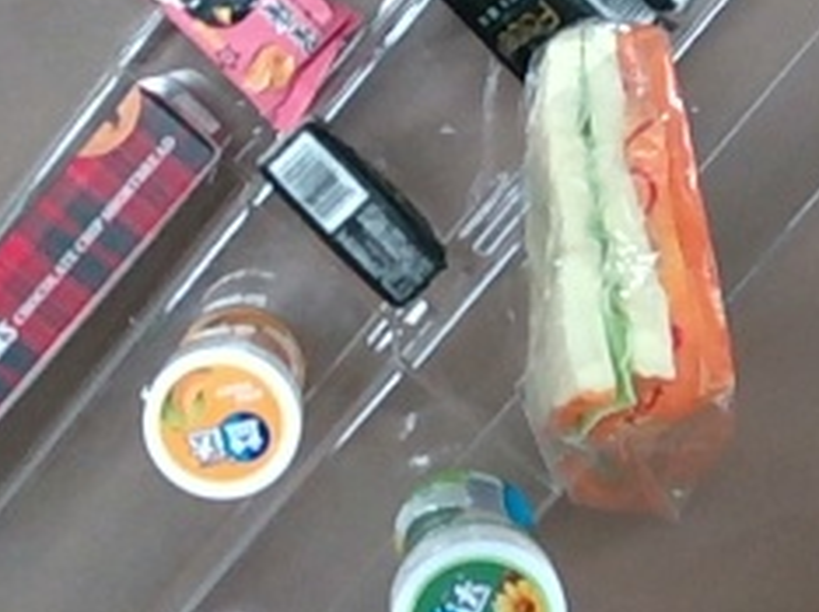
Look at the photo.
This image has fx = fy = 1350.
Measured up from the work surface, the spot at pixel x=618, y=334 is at 0.246m.
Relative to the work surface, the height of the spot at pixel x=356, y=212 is 0.144m.
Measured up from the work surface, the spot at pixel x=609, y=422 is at 0.248m.
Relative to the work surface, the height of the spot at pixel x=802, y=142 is 0.000m.
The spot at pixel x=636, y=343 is 0.249m above the work surface.
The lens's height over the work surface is 0.624m.
